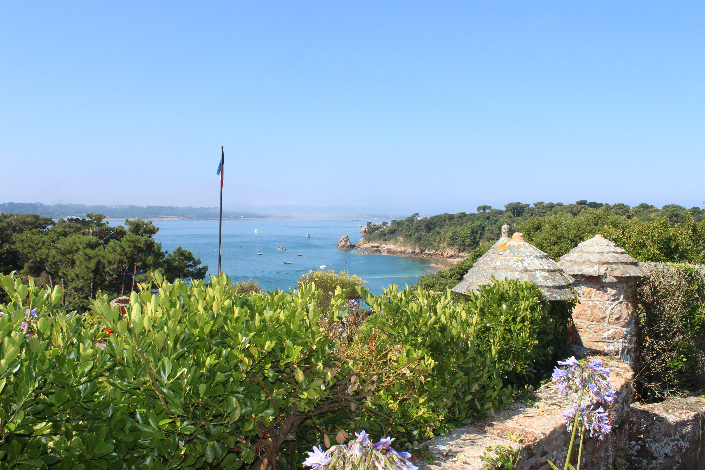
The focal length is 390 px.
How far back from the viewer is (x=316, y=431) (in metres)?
2.40

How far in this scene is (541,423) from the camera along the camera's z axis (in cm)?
312

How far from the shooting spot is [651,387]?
242 inches

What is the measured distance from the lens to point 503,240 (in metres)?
5.38

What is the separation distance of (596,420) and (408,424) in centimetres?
115

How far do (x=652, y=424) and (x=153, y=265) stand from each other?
88.9 ft

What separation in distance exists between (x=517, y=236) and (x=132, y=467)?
4.87 metres

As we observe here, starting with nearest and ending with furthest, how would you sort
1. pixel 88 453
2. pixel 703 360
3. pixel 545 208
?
pixel 88 453
pixel 703 360
pixel 545 208

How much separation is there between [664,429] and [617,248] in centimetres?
239

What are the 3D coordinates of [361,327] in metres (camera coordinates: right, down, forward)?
(0.07, 0.72, 3.01)

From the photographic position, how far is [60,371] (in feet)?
5.11

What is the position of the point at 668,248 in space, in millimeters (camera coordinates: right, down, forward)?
(9862, 435, 12102)

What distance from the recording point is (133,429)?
5.61 feet

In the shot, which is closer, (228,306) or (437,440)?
(228,306)

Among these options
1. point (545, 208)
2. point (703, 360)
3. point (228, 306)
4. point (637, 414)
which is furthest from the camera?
point (545, 208)

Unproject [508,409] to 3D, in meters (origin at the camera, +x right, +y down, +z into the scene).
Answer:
(1.38, 1.55, 3.43)

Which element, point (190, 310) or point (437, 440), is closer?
point (190, 310)

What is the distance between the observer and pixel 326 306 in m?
11.3

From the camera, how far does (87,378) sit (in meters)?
1.60

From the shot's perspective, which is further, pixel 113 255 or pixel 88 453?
pixel 113 255

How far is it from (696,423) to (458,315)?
15.7 feet

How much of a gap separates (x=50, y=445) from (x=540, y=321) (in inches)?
163

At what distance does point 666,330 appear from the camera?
648 centimetres
